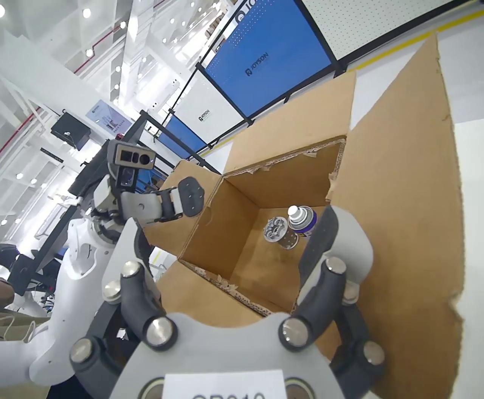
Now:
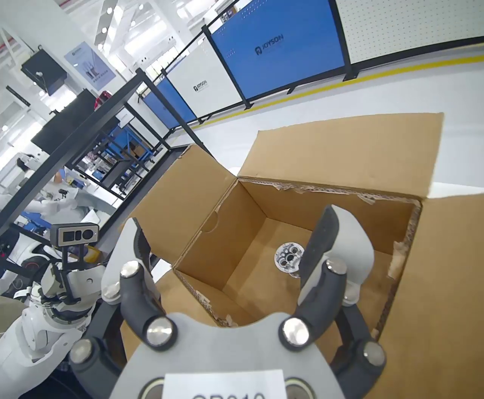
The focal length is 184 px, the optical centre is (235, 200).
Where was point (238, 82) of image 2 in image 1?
[236, 104]
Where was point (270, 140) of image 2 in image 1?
[244, 136]
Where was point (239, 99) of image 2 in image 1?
[241, 118]
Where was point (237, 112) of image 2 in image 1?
[241, 130]
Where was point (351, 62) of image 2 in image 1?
[337, 58]
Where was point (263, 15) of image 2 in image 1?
[246, 40]
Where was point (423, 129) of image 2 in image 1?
[344, 85]
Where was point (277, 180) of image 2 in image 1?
[249, 166]
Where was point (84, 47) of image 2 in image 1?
[102, 104]
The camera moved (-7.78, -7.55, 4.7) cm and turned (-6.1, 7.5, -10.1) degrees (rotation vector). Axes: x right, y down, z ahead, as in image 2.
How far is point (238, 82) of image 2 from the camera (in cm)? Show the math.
Match in image 1: (236, 104)
Lens distortion: too large to triangulate
Depth by eye ≈ 269.1 cm
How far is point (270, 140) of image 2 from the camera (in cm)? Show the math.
Match in image 1: (244, 136)
Lens distortion: small
With the camera's turn undone = (244, 136) rotated by (6.1, -7.5, 10.1) degrees = (233, 114)
Parallax in x = 233 − 270 = -37 px
Pixels from centre = 233 − 235 = -2 px
Depth = (focal length × move right − pixels from centre × move ahead) ÷ parallax = (184 × (-7.78) − (-2) × 4.7) ÷ (-37) = (-1431.52 − (-9.4)) ÷ (-37) = -1422.12 ÷ (-37) = 38.4 cm
